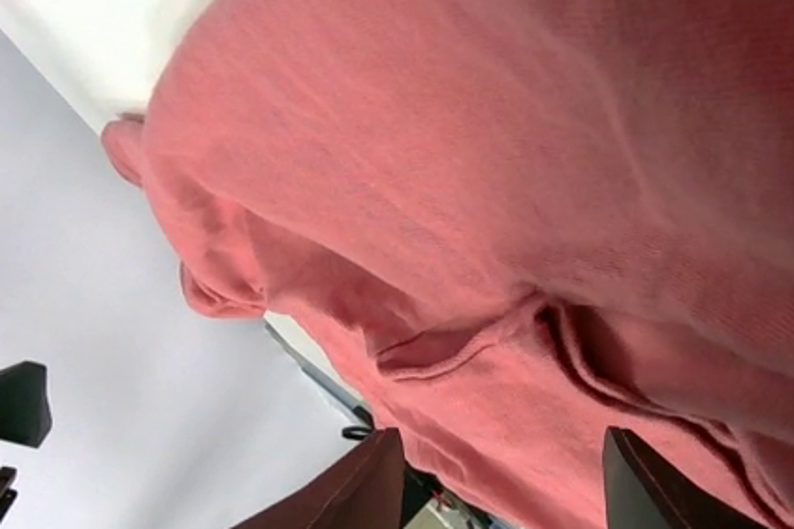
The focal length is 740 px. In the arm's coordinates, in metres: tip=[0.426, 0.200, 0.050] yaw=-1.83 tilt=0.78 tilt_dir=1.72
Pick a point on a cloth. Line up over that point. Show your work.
Cloth: pixel (719, 176)
Going straight down, the gripper lands at: (566, 371)
Offset right in the picture ~ 0.015 m
Offset up in the picture ~ 0.080 m
Picture right, in the arm's axes = (cos(yaw), sin(yaw)) = (cos(-1.83), sin(-1.83)) = (-0.256, -0.967)
Picture up, in the arm's axes = (-sin(yaw), cos(yaw)) = (0.967, -0.256)
Move = offset right * picture right + offset up * picture up = 0.015 * (-0.256, -0.967) + 0.080 * (0.967, -0.256) = (0.074, -0.035) m
Goal = tip + move = (0.426, 0.200) + (0.074, -0.035) = (0.500, 0.165) m
Distance to move = sqrt(0.074**2 + (-0.035)**2) = 0.082 m
Lined up to begin with (within 0.02 m)? 0.082 >= 0.02, so no
